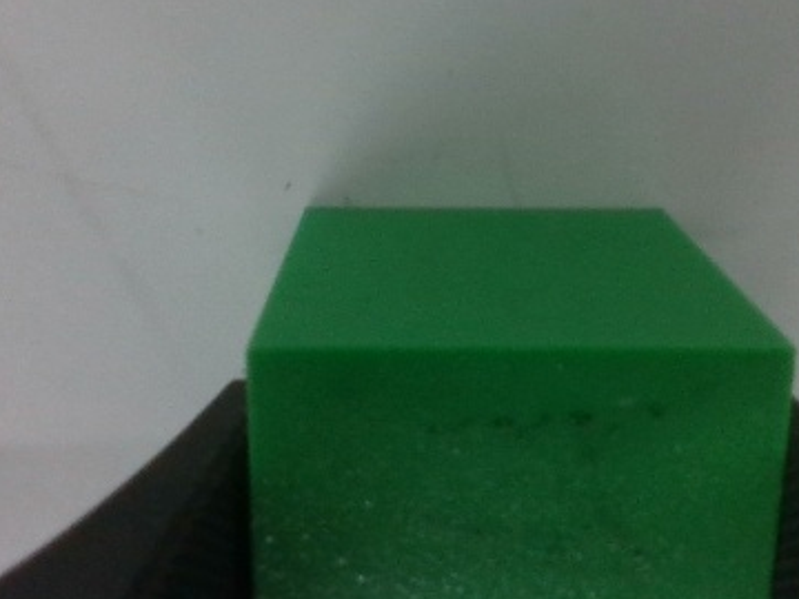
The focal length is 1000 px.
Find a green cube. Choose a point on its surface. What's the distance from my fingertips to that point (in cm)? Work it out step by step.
Where the fingertips would meet: at (498, 469), depth ≈ 11.9 cm
Green cube: at (522, 369), depth ≈ 9.4 cm
Forward = object depth − fingertip depth = 9.4 − 11.9 = -2.5 cm
Right of the fingertips ≈ 0.1 cm
Down from the fingertips ≈ -1.6 cm
Total distance = √(forward² + right² + down²) = √((-2.5)² + 0.1² + (-1.6)²) = 3.0 cm
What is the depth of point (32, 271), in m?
0.14
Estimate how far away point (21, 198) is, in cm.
13.9
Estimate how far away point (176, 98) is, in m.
0.14
